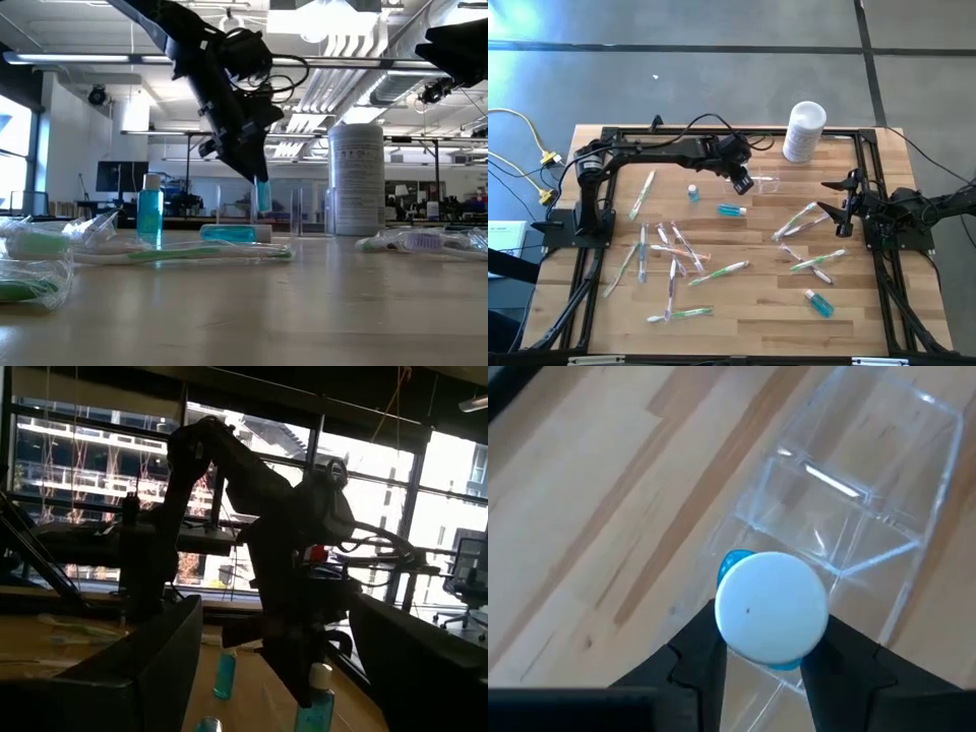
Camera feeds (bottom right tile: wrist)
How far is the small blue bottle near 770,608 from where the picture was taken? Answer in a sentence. Relative to the camera, the small blue bottle near 770,608 sits at a depth of 0.071 m.
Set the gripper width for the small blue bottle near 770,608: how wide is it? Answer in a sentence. To fit around the small blue bottle near 770,608, the fingers should spread 0.023 m.
